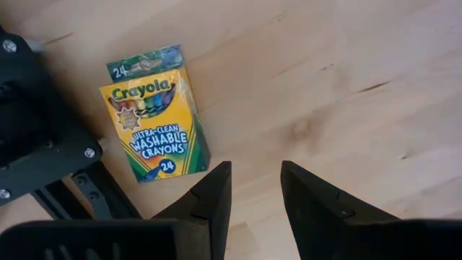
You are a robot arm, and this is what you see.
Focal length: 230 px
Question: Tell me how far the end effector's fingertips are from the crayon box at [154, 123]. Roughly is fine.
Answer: 12 cm

